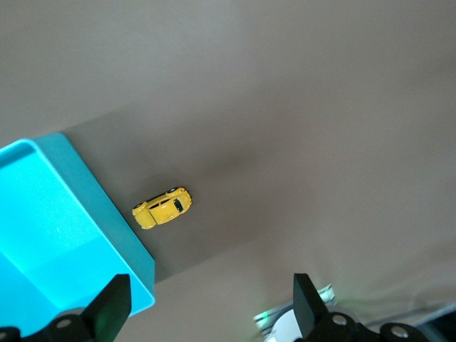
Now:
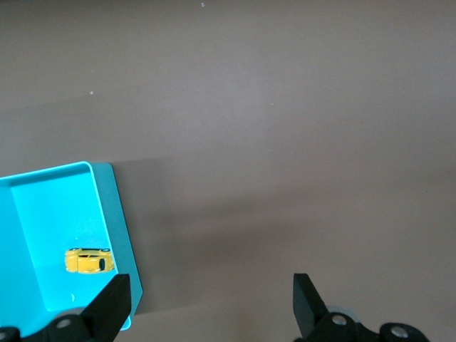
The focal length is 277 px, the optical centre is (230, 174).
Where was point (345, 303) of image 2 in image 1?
[366, 209]
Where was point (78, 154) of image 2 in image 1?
[13, 131]
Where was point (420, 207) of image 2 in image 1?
[434, 87]
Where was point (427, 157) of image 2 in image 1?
[441, 21]
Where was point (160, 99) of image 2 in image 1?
[93, 26]
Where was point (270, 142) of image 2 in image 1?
[253, 50]
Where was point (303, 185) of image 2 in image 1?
[302, 95]
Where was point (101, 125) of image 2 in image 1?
[27, 85]
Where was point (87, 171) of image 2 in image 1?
[33, 151]
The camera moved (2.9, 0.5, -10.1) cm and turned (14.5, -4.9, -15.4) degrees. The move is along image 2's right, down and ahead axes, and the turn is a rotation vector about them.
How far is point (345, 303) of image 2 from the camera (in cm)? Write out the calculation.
Match in image 1: (366, 209)
Lens distortion: small
With the camera's turn undone = (366, 209) rotated by (-14.5, 4.9, 15.4) degrees = (384, 332)
Parallax in x = 384 - 345 = 39 px
Pixels from centre = 384 - 230 = 154 px
Depth = (focal length · move right - pixels from centre · move ahead) / parallax = (277 · 2.9 - 154 · (-10.1)) / 39 = (803.3 - (-1555.4)) / 39 = 2358.7 / 39 = 60.5 cm
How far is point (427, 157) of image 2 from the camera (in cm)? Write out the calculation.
Match in image 1: (441, 21)
Lens distortion: small
With the camera's turn undone = (441, 21) rotated by (-14.5, 4.9, 15.4) degrees = (487, 156)
Parallax in x = 487 - 427 = 60 px
Pixels from centre = 487 - 230 = 257 px
Depth = (focal length · move right - pixels from centre · move ahead) / parallax = (277 · 2.9 - 257 · (-10.1)) / 60 = (803.3 - (-2595.7)) / 60 = 3399 / 60 = 56.6 cm
